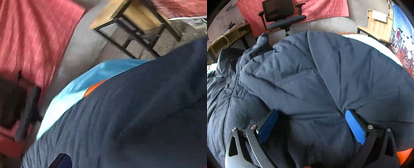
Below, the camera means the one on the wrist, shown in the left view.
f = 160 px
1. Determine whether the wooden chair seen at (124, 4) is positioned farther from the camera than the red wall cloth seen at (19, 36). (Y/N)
N
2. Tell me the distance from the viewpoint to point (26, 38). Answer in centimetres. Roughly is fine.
The depth is 148 centimetres.
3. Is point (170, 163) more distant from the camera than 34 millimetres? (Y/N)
Y
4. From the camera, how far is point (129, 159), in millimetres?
Close to 101 millimetres.
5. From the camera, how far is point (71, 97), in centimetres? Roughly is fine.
Maybe 30 centimetres.
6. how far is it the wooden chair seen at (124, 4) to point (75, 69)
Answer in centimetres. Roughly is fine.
I get 116 centimetres.
